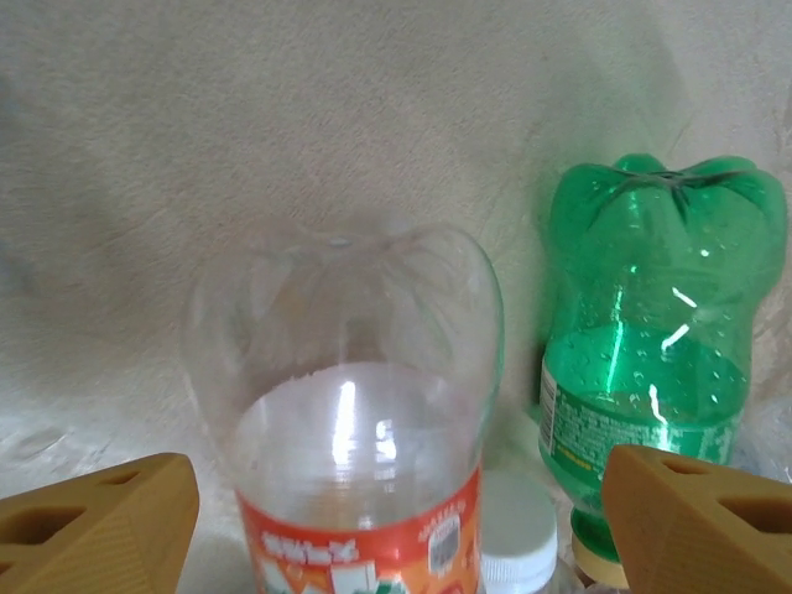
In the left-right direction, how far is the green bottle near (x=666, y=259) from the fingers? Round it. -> Seen from the wrist camera, the green bottle near (x=666, y=259) is offset from the fingertips by 7 centimeters to the right.
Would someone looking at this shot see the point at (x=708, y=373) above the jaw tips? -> Yes.
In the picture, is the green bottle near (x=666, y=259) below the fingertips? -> No.
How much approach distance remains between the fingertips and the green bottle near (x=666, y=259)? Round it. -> The gripper's remaining advance to be level with the green bottle near (x=666, y=259) is 5 centimeters.
